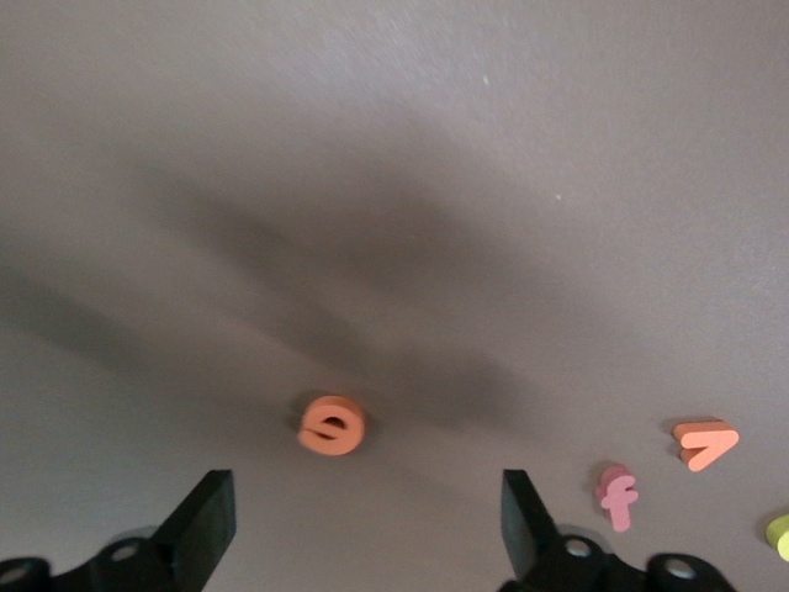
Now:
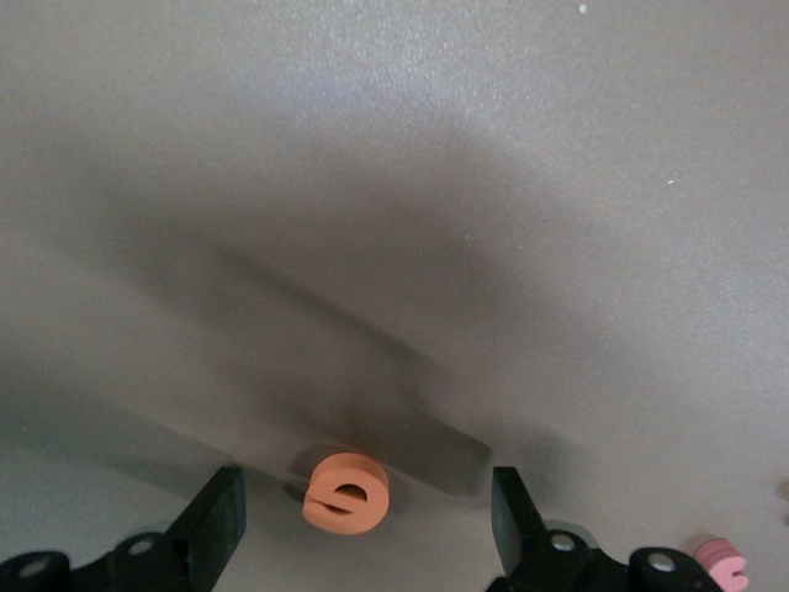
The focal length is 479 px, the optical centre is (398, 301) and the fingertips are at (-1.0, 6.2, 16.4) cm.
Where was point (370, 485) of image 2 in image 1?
[350, 419]
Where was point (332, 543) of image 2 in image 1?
[321, 459]
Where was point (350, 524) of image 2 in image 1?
[335, 447]
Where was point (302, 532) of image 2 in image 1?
[296, 450]
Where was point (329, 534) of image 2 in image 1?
[318, 454]
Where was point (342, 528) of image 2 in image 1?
[328, 450]
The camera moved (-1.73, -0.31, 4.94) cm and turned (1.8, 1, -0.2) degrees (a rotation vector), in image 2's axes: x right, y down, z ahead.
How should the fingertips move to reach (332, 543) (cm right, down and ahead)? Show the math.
Match in image 1: (321, 459)
Lens distortion: small
Without the rotation = (321, 459) rotated by (-1.8, -1, 0.2) degrees = (311, 476)
Parallax in y = 476 - 543 = -67 px
Pixels from centre = 476 - 301 = 175 px
Depth = (focal length * move down - pixels from centre * move ahead) / parallax = (479 * (-0.31) - 175 * 4.94) / (-67) = (-148.49 - 864.5) / (-67) = -1012.99 / (-67) = 15.1 cm
Right of the camera = (x - centre x) * depth / focal length = (332 - 398) * 15.1 / 479 = -2.1 cm
Down from the camera = (y - centre y) * depth / focal length = (543 - 301) * 15.1 / 479 = 7.6 cm
Offset = (right, down, depth) - fingertips = (-2.1, 7.6, 15.1) - (-1.0, 6.2, 16.4) = (-1.1, 1.4, -1.3) cm
Between the fingers? maybe
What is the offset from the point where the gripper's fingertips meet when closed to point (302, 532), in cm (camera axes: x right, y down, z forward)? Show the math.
Match in image 1: (296, 450)
Lens distortion: small
Without the rotation = (296, 450) rotated by (-1.8, -1, 0.2) degrees = (286, 467)
Parallax in y = 467 - 532 = -65 px
Pixels from centre = 467 - 301 = 166 px
Depth = (focal length * move down - pixels from centre * move ahead) / parallax = (479 * (-0.31) - 166 * 4.94) / (-65) = (-148.49 - 820.04) / (-65) = -968.53 / (-65) = 14.9 cm
Right of the camera = (x - centre x) * depth / focal length = (302 - 398) * 14.9 / 479 = -3.0 cm
Down from the camera = (y - centre y) * depth / focal length = (532 - 301) * 14.9 / 479 = 7.2 cm
Offset = (right, down, depth) - fingertips = (-3.0, 7.2, 14.9) - (-1.0, 6.2, 16.4) = (-2.0, 1.0, -1.5) cm
Between the fingers? yes
